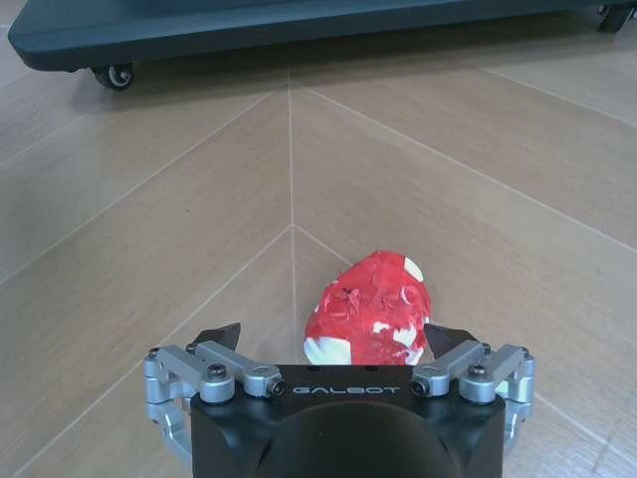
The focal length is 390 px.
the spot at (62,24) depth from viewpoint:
356 mm.
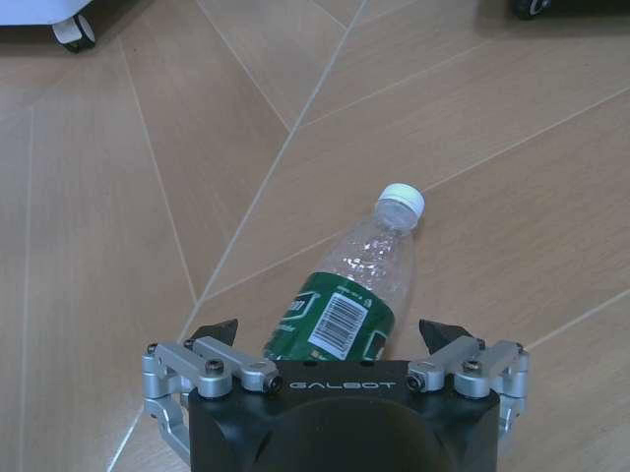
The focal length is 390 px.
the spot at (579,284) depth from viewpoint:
252 mm.
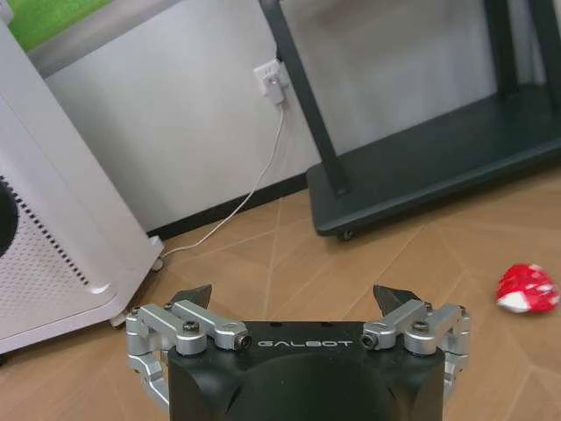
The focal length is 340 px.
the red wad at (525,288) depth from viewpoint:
464 mm.
